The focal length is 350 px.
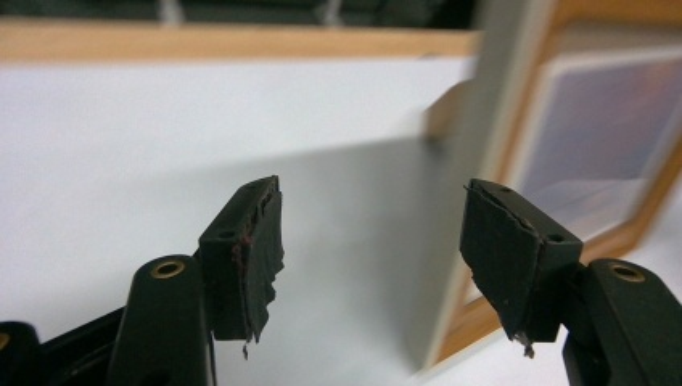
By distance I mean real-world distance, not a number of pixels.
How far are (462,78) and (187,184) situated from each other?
1.149ft

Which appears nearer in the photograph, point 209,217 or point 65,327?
point 65,327

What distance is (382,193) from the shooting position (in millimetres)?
270

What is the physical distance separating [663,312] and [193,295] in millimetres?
79

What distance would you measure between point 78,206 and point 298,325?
14.5cm

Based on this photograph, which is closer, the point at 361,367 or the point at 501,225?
the point at 501,225

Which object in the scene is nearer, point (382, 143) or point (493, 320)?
point (493, 320)

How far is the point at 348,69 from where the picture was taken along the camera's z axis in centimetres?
37.4

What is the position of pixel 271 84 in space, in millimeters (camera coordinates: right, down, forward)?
(-65, -101, 322)

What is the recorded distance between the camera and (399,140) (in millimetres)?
318

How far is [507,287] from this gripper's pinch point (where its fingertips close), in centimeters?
4.6

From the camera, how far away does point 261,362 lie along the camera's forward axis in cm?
17.6

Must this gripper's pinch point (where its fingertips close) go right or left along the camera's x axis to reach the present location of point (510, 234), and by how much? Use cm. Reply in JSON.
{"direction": "right", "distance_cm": 2.9}

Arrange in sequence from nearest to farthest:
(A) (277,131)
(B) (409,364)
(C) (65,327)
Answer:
(C) (65,327) < (B) (409,364) < (A) (277,131)

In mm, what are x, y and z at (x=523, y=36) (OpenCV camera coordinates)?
(57, -49, 108)

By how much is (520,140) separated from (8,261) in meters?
0.249

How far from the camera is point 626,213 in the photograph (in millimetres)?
255

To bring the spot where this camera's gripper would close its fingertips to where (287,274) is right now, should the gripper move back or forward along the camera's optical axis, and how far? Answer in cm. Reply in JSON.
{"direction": "forward", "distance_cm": 9.7}

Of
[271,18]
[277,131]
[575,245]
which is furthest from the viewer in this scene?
[271,18]

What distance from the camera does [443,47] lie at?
518mm

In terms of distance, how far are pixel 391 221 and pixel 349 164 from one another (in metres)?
0.058

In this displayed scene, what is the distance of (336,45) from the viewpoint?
435 mm

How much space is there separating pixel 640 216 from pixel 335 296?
0.247m

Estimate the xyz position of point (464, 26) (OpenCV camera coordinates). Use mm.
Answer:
(533, -724, 1506)

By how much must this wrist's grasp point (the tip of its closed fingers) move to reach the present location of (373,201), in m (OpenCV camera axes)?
(0.015, 0.004, 0.152)

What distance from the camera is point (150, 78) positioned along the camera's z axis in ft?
0.932

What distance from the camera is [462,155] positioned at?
0.138 metres
